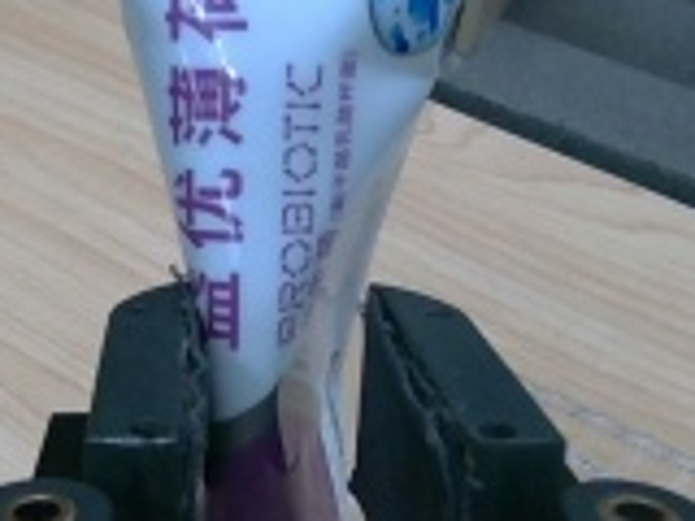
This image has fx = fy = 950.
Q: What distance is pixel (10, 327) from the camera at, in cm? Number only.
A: 26.2
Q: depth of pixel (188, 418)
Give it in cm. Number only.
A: 7.9
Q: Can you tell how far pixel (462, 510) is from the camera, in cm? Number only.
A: 7.6
